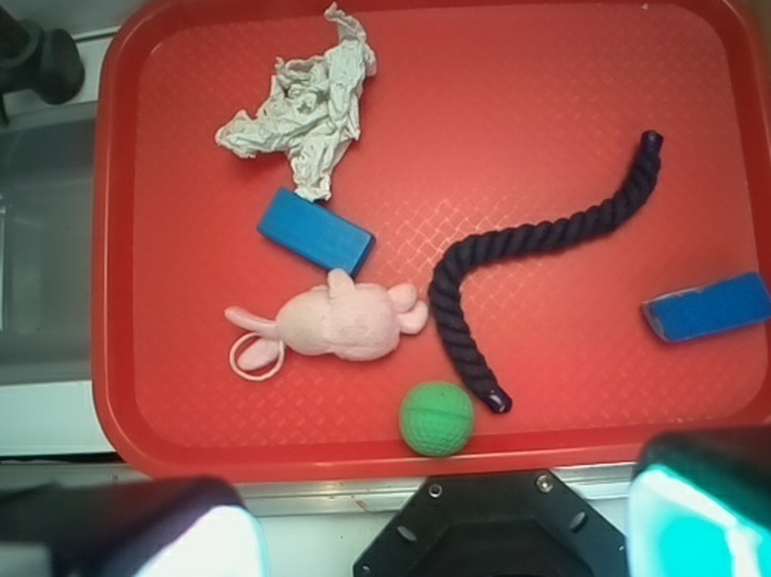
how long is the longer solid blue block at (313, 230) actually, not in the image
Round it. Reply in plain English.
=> Around 0.06 metres, longest side.
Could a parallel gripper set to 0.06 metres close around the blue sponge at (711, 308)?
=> yep
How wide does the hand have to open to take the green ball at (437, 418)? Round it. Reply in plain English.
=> About 0.04 metres, judging by the image.
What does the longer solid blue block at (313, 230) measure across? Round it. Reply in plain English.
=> Probably around 0.03 metres.
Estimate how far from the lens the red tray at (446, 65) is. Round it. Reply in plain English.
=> The red tray at (446, 65) sits about 0.29 metres away.
